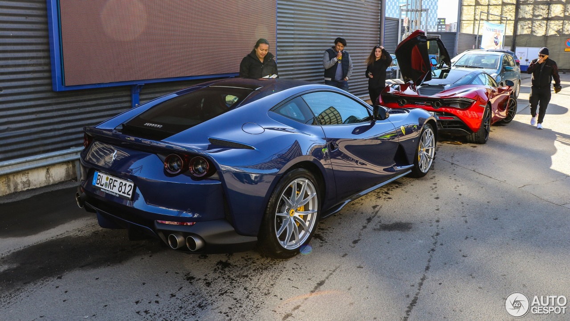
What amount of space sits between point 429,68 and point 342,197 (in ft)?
17.5

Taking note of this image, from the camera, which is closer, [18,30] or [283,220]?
[283,220]

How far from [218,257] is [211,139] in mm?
1097

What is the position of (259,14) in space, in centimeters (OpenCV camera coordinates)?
(-48, -278, 938)

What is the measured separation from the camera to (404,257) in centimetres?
405

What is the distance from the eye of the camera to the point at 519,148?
28.4 feet

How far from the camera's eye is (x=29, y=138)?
602cm

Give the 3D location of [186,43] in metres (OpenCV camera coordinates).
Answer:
(-1.55, -1.85, 7.73)

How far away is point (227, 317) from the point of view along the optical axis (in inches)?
122

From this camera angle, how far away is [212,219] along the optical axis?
3.35m

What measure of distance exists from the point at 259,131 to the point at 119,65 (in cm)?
378

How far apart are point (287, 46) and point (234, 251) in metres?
7.67

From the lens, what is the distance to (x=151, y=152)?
3.40 meters

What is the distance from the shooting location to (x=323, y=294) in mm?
3422

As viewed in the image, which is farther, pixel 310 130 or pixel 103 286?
pixel 310 130

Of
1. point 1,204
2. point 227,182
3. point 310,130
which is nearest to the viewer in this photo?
point 227,182

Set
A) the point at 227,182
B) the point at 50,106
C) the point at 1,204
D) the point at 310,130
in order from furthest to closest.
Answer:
the point at 50,106 → the point at 1,204 → the point at 310,130 → the point at 227,182

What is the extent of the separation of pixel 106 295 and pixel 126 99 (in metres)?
4.34

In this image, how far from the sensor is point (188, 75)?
310 inches

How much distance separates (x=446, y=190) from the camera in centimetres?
609

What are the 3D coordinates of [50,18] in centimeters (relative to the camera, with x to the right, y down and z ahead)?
(-278, -169, 583)

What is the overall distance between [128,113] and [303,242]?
1.83 metres
